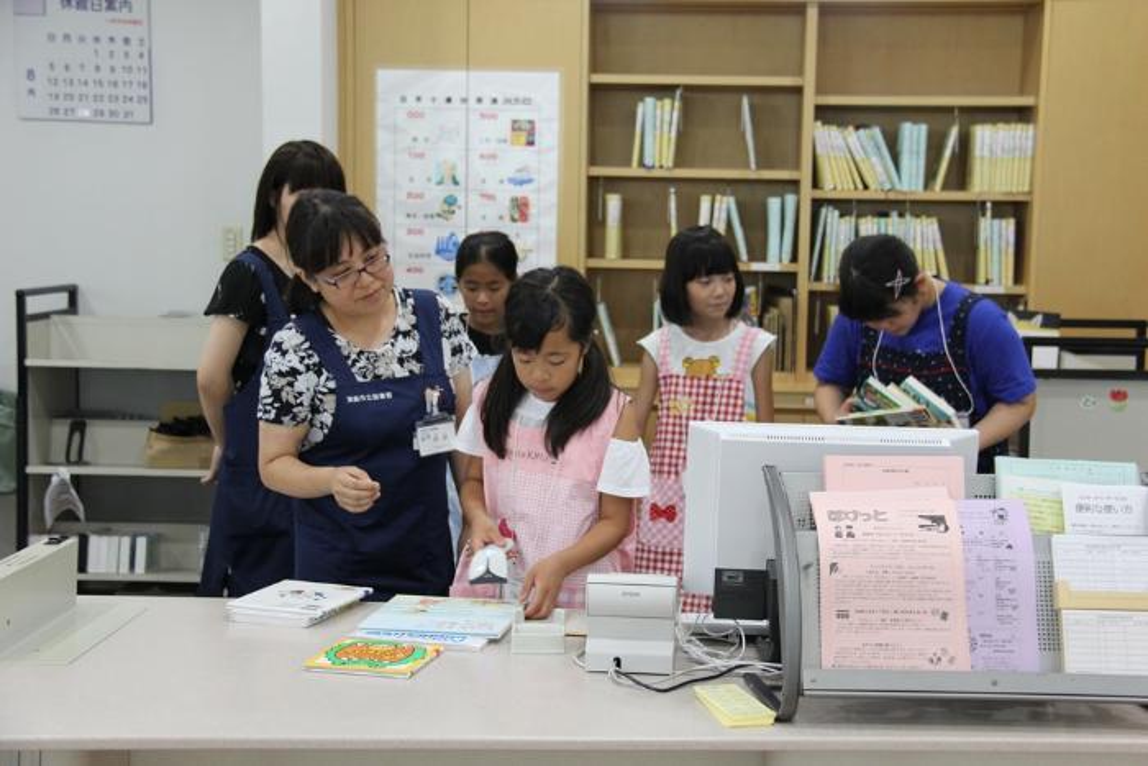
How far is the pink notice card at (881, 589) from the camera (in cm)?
147.9
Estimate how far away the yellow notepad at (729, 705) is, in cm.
151.0
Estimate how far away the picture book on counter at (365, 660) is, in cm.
165.1
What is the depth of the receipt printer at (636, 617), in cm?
163.8
